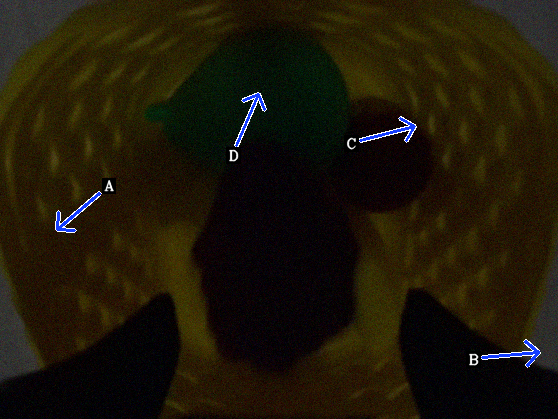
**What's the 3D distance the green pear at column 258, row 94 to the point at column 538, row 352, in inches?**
~10.9 in

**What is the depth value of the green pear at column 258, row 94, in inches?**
Estimated at 6.3 in.

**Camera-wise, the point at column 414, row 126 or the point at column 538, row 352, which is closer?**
The closer one is the point at column 414, row 126.

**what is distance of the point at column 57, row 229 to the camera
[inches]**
I'd say 5.5 in.

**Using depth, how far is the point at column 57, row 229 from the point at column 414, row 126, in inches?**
Close to 6.0 in.

